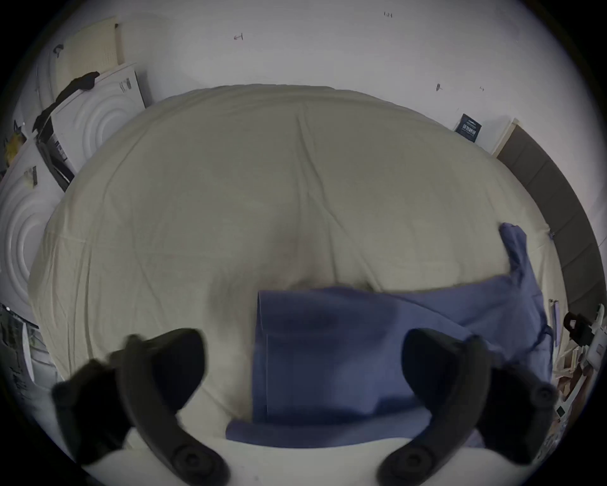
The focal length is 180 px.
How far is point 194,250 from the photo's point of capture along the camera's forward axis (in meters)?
0.16

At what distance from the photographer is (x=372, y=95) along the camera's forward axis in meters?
0.62

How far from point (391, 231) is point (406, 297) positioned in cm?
7.5

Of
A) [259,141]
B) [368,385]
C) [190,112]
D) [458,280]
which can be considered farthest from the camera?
[190,112]

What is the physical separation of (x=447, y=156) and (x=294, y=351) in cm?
53.3

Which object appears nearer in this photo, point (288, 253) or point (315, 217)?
point (288, 253)

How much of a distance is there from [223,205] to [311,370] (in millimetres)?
186

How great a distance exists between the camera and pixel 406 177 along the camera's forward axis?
244 millimetres

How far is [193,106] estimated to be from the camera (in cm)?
39.1

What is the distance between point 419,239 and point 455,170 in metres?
0.30

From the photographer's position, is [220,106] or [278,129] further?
[220,106]

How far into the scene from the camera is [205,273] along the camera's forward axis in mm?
149

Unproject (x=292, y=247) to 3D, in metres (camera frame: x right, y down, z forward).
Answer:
(-0.011, 0.003, 0.168)

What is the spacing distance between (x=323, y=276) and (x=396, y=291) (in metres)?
0.07

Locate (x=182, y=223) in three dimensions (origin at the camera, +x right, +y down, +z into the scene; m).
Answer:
(-0.137, -0.022, 0.173)

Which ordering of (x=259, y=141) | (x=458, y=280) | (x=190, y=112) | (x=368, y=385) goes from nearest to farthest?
(x=368, y=385), (x=458, y=280), (x=259, y=141), (x=190, y=112)

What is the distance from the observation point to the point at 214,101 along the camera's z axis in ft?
1.35

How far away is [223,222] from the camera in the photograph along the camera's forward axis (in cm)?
17.7

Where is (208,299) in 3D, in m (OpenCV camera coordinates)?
(-0.083, 0.049, 0.137)

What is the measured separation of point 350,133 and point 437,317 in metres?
0.33

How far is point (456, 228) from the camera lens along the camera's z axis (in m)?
0.20

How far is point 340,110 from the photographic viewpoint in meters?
0.38

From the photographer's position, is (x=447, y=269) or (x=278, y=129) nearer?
(x=447, y=269)
